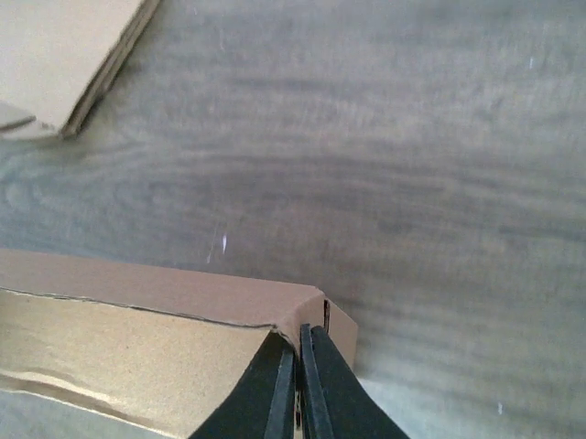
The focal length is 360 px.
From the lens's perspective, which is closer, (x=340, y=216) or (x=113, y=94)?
(x=340, y=216)

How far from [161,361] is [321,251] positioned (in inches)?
4.88

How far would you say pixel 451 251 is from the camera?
0.730 feet

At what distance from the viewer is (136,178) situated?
323 millimetres

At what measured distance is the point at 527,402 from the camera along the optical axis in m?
0.190

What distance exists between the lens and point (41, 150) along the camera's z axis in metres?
0.379

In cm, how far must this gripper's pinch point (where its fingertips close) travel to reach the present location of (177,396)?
10.3

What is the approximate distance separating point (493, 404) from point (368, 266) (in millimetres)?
102

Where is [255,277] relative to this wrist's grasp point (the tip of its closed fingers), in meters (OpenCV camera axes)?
(-0.028, 0.008, 0.165)

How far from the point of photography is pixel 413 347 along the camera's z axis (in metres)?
0.214

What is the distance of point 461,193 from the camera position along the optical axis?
0.753 feet

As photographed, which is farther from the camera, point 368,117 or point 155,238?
point 155,238

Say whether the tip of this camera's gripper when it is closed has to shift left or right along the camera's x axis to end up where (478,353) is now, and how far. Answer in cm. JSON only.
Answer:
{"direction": "right", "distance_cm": 10.6}

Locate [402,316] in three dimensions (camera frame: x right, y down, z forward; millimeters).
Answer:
(69, 61, 221)

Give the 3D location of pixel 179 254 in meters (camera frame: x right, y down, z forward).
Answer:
(-0.090, 0.028, 0.286)

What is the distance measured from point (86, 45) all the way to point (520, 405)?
0.478 meters

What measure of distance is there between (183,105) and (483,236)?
0.890 ft

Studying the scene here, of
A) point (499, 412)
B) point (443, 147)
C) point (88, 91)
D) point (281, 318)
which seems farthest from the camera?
point (88, 91)

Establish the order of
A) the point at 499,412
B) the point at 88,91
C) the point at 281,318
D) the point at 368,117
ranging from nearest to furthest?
1. the point at 281,318
2. the point at 499,412
3. the point at 368,117
4. the point at 88,91

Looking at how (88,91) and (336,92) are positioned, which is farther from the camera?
(88,91)

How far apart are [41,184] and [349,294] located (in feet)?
1.093

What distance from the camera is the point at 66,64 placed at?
37.2 cm

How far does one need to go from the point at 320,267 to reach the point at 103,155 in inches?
9.63

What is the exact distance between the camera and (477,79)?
247mm

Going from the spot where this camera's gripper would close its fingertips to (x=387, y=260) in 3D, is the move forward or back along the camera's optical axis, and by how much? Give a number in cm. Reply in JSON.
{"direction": "forward", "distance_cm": 13.8}

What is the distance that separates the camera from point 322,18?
306 mm

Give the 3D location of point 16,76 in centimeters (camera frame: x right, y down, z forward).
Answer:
(-30.4, -15.9, 39.2)
